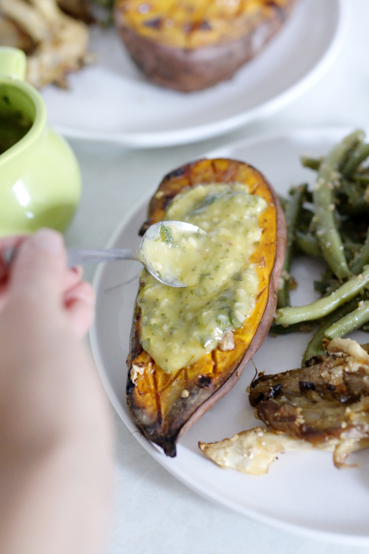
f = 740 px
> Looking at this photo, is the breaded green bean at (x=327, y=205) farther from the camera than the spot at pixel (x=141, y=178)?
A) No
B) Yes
A
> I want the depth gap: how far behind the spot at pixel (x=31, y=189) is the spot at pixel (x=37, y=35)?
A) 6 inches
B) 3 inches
A
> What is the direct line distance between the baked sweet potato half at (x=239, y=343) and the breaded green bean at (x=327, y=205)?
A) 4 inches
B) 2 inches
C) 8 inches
A
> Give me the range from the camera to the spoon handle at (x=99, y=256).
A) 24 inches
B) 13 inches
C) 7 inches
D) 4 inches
B
